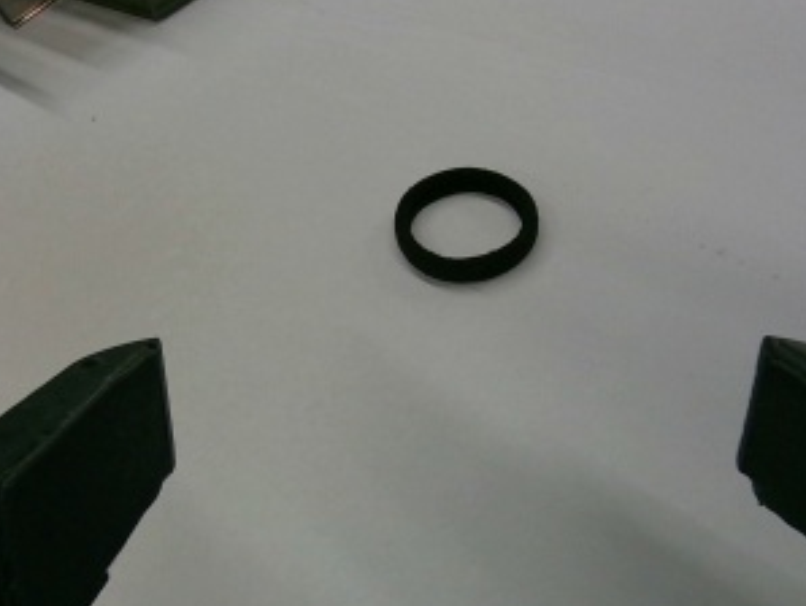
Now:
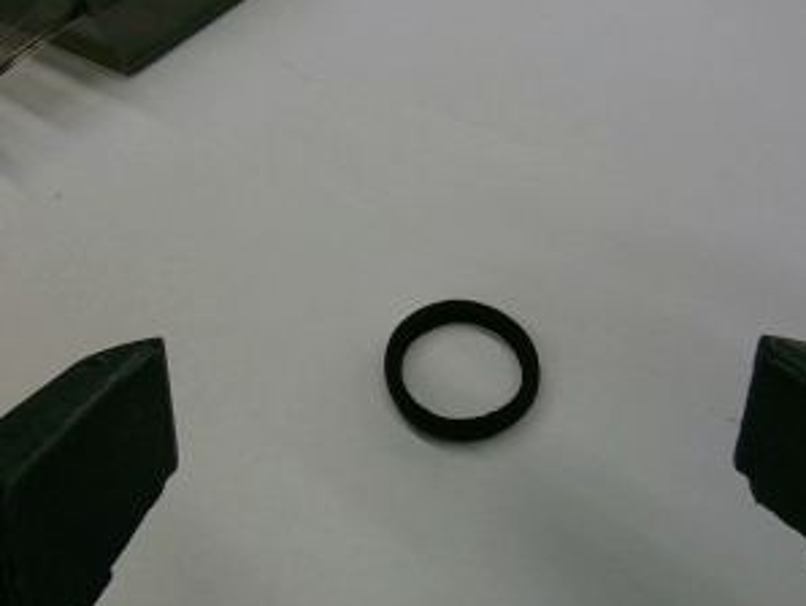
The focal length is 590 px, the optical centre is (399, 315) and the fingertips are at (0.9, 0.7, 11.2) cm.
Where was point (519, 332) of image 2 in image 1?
[519, 190]
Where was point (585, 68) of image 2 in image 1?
out of view
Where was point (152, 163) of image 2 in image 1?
[179, 88]
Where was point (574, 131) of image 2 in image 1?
[575, 37]
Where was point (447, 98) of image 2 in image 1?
[454, 18]
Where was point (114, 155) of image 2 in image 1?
[144, 84]
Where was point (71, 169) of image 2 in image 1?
[104, 97]
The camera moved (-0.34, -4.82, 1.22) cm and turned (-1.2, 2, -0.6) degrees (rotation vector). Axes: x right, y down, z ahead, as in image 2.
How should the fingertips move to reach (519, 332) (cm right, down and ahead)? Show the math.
In image 1: (519, 190)
Lens distortion: small
With the camera's turn undone = (519, 190) rotated by (1.2, -2, 0.6) degrees = (500, 179)
Disparity in y = 179 − 332 = -153 px
Pixels from centre = 179 − 315 = -136 px
Depth = (focal length × move down − pixels from centre × move ahead) / disparity = (590 × (-4.82) − (-136) × 1.22) / (-153) = (-2843.8 − (-165.92)) / (-153) = -2677.88 / (-153) = 17.5 cm
Right of the camera = (x − centre x) × depth / focal length = (519 − 399) × 17.5 / 590 = 3.6 cm
Down from the camera = (y − centre y) × depth / focal length = (332 − 315) × 17.5 / 590 = 0.5 cm
Offset = (right, down, depth) − fingertips = (3.6, 0.5, 17.5) − (0.9, 0.7, 11.2) = (2.7, -0.2, 6.3) cm
Would the fingertips close on that exact spot? no
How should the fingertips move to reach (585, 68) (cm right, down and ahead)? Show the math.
In image 1: out of view, so can't triangulate
Estimated depth ≈ 25.6 cm
Right of the camera = (x − centre x) × depth / focal length = (585 − 399) × 25.6 / 590 = 8.1 cm
Down from the camera = (y − centre y) × depth / focal length = (68 − 315) × 25.6 / 590 = -10.7 cm
Offset = (right, down, depth) − fingertips = (8.1, -10.7, 25.6) − (0.9, 0.7, 11.2) = (7.2, -11.4, 14.4) cm
Would the fingertips close on that exact spot? no
